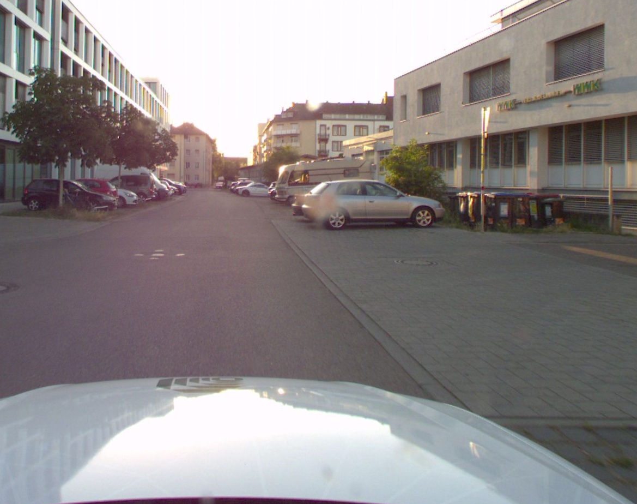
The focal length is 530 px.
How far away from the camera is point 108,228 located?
50.4 feet

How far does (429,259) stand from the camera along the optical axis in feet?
34.6

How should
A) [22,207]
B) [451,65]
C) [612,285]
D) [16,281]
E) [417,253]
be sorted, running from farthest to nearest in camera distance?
[451,65] > [22,207] > [417,253] > [612,285] > [16,281]

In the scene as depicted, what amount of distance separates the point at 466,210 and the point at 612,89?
26.6 feet

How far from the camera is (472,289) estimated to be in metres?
8.07

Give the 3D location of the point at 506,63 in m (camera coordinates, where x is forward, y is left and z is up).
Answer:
(27.02, -8.59, 8.98)

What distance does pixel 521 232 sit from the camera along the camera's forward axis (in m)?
15.3

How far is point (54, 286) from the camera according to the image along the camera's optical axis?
693 cm

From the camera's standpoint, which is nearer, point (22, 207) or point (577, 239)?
point (577, 239)

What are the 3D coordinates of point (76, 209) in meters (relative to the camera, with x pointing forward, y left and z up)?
(19.36, 9.58, 1.55)

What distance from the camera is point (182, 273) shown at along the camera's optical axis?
328 inches

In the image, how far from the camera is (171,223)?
674 inches

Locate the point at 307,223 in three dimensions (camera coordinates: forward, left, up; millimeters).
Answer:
(17269, 519, 922)

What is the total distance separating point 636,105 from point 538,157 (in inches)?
217

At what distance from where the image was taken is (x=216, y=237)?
1341 cm

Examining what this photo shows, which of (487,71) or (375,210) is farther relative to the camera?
(487,71)

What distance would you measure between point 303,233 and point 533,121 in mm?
15112

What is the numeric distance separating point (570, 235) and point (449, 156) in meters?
19.4

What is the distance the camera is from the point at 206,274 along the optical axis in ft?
27.0

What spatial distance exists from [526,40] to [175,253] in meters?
21.0

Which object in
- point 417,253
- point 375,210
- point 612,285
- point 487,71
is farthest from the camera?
point 487,71

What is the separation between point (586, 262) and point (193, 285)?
712cm

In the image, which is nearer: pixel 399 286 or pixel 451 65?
pixel 399 286
